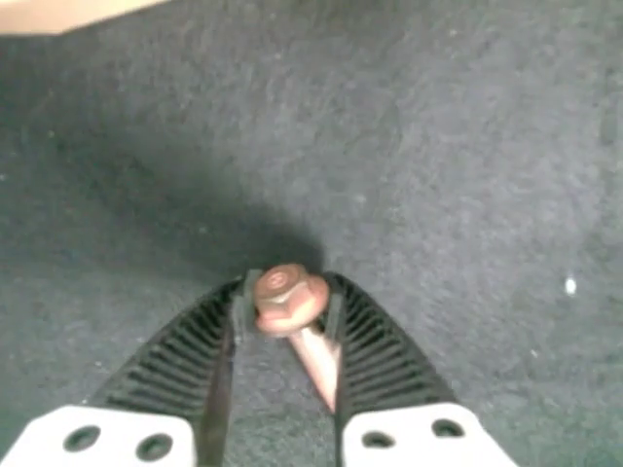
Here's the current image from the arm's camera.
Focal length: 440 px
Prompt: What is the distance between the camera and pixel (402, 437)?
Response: Estimated at 7.2 centimetres.

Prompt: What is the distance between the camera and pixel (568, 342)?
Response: Estimated at 13.7 centimetres.

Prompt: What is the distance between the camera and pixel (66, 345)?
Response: Estimated at 14.0 centimetres.

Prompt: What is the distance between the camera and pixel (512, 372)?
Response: Estimated at 14.1 centimetres.

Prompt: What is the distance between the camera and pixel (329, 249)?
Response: Estimated at 12.8 centimetres.

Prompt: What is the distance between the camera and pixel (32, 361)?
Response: Estimated at 14.2 centimetres.

